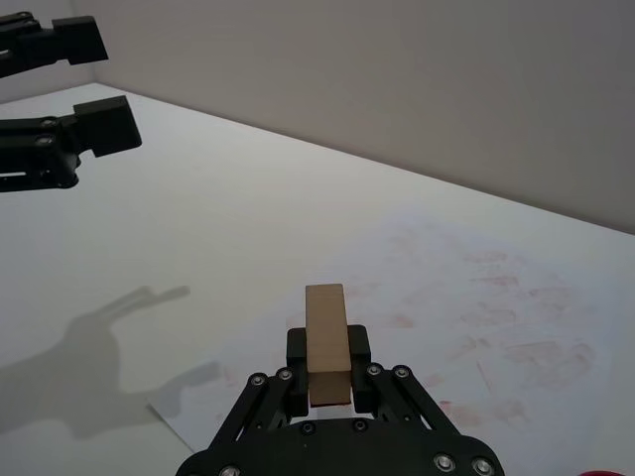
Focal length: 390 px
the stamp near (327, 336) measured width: 2 cm.
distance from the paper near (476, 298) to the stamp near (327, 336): 18 cm.
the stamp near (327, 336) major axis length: 5 cm.
